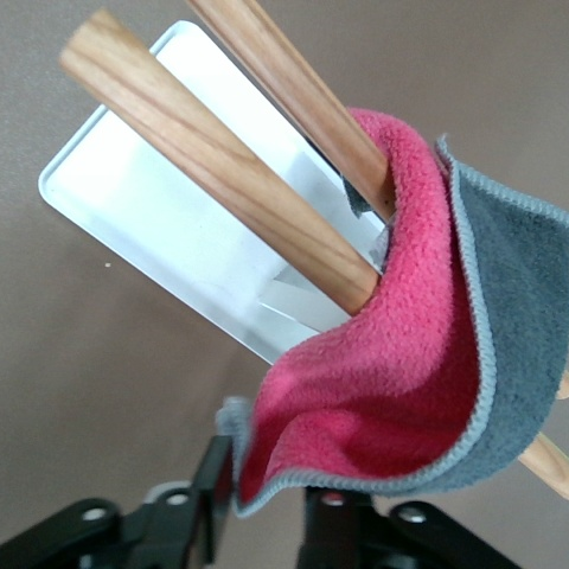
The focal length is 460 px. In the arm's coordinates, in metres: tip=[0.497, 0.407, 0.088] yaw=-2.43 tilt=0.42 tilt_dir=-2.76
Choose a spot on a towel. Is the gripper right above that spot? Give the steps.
Towel: at (421, 396)
Spot straight below the gripper: (212, 373)
Error right in the image: about 0.024 m
Error up in the image: about 0.044 m, ignoring height (the point only appears below the landing spot because of the viewpoint)
Image right, in the arm's axes = (cos(yaw), sin(yaw)) = (cos(-2.43), sin(-2.43)) = (-0.757, -0.653)
Image up, in the arm's axes = (-sin(yaw), cos(yaw)) = (0.653, -0.757)
Move = error right * image right + error up * image up = 0.024 * (-0.757, -0.653) + 0.044 * (0.653, -0.757) = (0.011, -0.049) m
Target = tip + move = (0.497, 0.407) + (0.011, -0.049) = (0.508, 0.358) m
Distance to move = sqrt(0.011^2 + (-0.049)^2) = 0.050 m
Lined up (within 0.02 m)? 0.050 >= 0.02, so no
